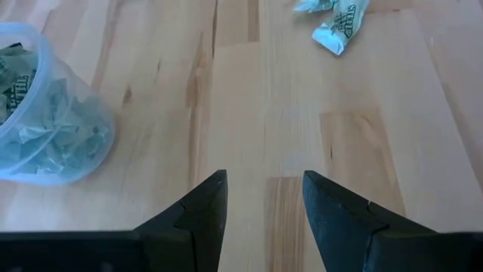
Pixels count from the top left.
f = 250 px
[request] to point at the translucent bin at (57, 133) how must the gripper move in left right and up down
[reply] 5.1 inches left, 0.2 inches up
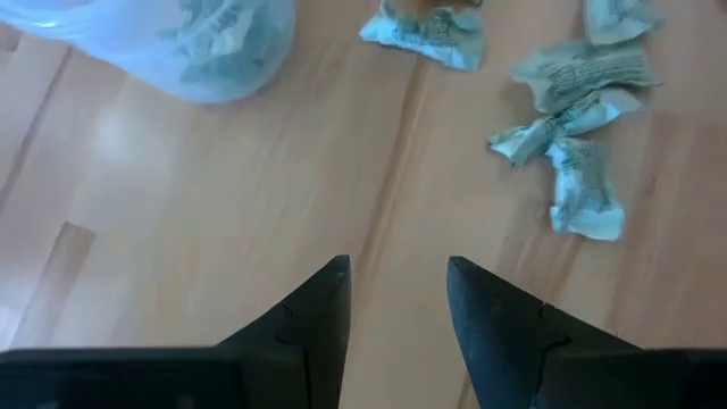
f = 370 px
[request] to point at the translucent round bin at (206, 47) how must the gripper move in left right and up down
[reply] 2.8 inches left, 2.6 inches up
